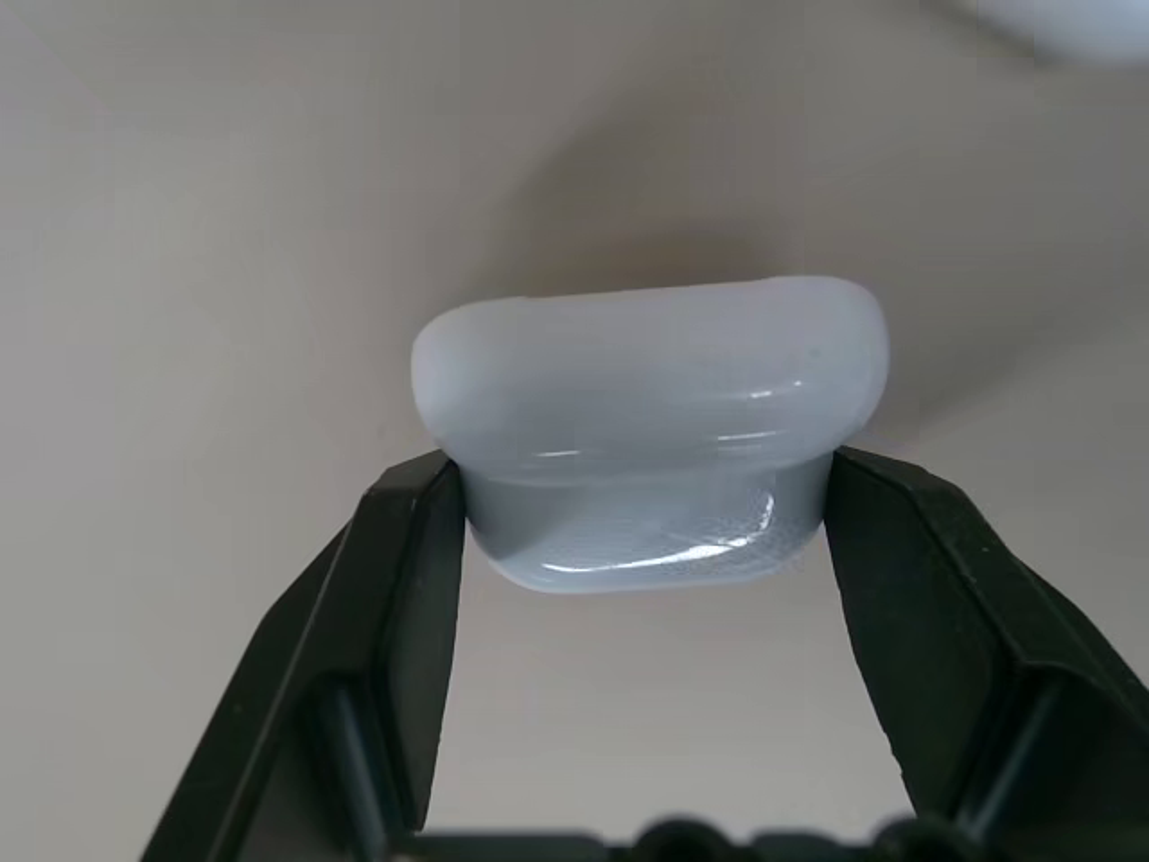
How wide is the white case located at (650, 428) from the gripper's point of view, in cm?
It measures about 4.9 centimeters.

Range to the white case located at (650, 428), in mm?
80 millimeters, roughly.

